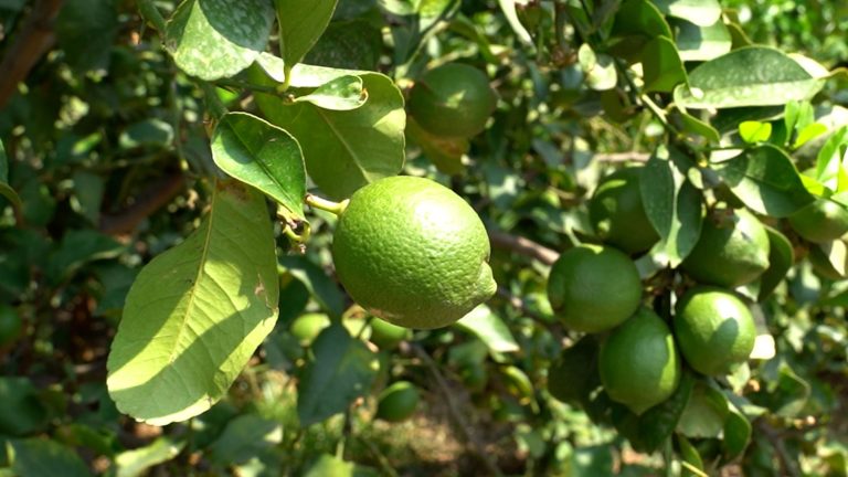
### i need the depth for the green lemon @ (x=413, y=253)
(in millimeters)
445 millimeters

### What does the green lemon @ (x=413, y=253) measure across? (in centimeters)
5.3 centimeters

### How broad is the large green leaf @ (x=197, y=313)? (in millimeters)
50 millimeters

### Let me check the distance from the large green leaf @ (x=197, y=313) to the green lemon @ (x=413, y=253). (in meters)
0.083 meters

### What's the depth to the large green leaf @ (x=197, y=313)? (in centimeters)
45.6 centimeters

